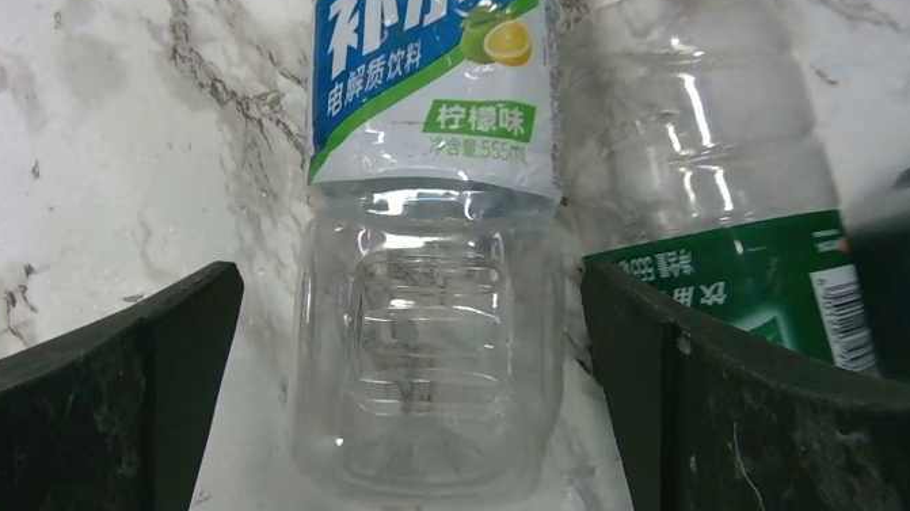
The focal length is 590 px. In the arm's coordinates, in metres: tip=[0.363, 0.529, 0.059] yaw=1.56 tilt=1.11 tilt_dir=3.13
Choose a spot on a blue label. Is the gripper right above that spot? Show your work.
Blue label: pixel (395, 6)
Spot straight below the gripper: (407, 272)
Offset right in the image ≈ -0.002 m
Offset up in the image ≈ 0.057 m
Image right, in the arm's axes = (cos(yaw), sin(yaw)) = (cos(1.56), sin(1.56)) = (0.011, 1.000)
Image up, in the arm's axes = (-sin(yaw), cos(yaw)) = (-1.000, 0.011)
Move = offset right × image right + offset up × image up = -0.002 × (0.011, 1.000) + 0.057 × (-1.000, 0.011) = (-0.057, -0.001) m
New position = tip + move = (0.363, 0.529) + (-0.057, -0.001) = (0.306, 0.528) m
Length of the move = √((-0.057)² + (-0.001)²) = 0.057 m
Lined up (within 0.02 m)? 0.057 ≥ 0.02, so no
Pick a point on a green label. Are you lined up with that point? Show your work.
Green label: pixel (499, 121)
Spot straight below the gripper: (407, 272)
Offset right in the image ≈ 0.021 m
Offset up in the image ≈ 0.029 m
Image right, in the arm's axes = (cos(yaw), sin(yaw)) = (cos(1.56), sin(1.56)) = (0.011, 1.000)
Image up, in the arm's axes = (-sin(yaw), cos(yaw)) = (-1.000, 0.011)
Move = offset right × image right + offset up × image up = 0.021 × (0.011, 1.000) + 0.029 × (-1.000, 0.011) = (-0.029, 0.021) m
New position = tip + move = (0.363, 0.529) + (-0.029, 0.021) = (0.334, 0.550) m
Length of the move = √((-0.029)² + 0.021²) = 0.036 m
Lined up (within 0.02 m)? 0.036 ≥ 0.02, so no
